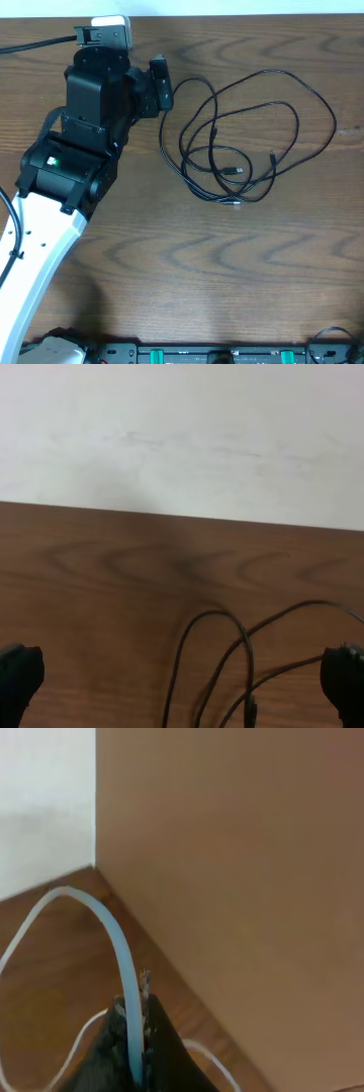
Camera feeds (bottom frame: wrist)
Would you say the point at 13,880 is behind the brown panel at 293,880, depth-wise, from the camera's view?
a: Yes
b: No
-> a
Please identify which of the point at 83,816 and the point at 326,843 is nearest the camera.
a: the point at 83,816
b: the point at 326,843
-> b
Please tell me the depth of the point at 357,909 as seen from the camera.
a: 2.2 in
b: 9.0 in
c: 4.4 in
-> b
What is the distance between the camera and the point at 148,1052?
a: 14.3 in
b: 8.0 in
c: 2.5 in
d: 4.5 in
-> c
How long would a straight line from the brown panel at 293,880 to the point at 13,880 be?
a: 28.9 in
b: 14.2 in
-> b
